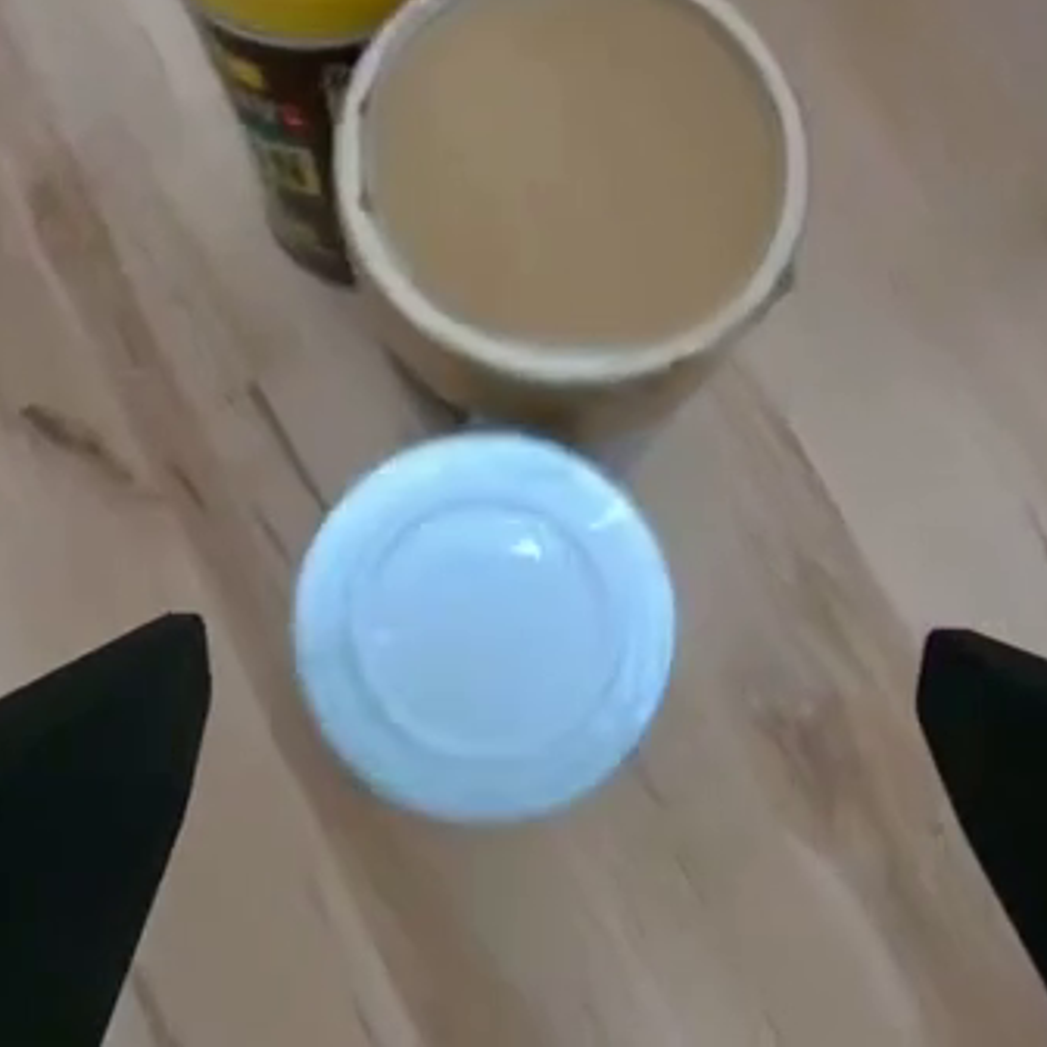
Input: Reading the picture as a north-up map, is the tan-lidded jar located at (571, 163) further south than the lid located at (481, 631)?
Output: no
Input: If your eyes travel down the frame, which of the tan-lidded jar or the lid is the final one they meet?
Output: the lid
